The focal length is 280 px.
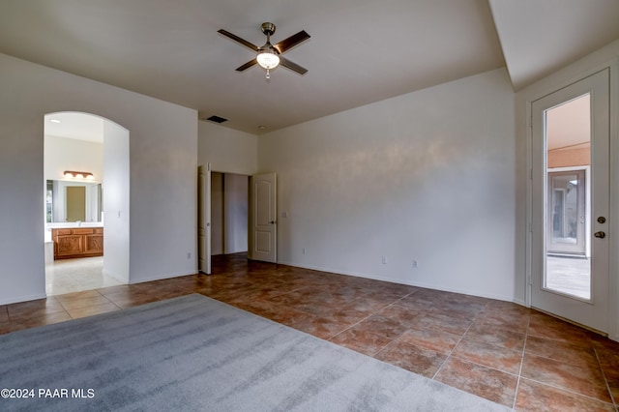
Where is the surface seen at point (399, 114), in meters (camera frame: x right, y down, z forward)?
(1.58, -1.59, 4.95)

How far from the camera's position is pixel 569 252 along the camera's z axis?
128 inches

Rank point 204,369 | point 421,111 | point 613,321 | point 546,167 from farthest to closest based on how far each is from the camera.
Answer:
point 421,111 → point 546,167 → point 613,321 → point 204,369

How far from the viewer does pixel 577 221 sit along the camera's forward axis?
315 cm

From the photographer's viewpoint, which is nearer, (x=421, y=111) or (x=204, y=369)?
(x=204, y=369)

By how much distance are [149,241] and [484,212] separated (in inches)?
214

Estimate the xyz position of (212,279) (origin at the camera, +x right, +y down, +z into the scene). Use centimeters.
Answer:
(-176, 134, 514)

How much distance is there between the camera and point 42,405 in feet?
5.89

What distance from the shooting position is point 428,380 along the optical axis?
2.07 metres

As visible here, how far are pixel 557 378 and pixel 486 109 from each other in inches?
133

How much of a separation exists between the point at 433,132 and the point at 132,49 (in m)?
4.37

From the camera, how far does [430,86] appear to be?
456cm

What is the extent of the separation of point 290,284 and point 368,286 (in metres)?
1.32

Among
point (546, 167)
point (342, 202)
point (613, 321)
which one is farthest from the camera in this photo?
point (342, 202)

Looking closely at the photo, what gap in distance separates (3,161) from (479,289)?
6676mm

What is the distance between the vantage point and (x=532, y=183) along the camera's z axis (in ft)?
11.9

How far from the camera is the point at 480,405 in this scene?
1804 mm

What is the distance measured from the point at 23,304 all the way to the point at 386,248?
5.31 metres

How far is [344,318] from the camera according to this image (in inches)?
130

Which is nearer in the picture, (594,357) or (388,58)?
(594,357)

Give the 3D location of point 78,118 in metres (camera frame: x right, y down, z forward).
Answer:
(-4.79, -1.82, 5.90)

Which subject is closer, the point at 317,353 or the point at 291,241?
the point at 317,353

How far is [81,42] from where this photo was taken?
131 inches
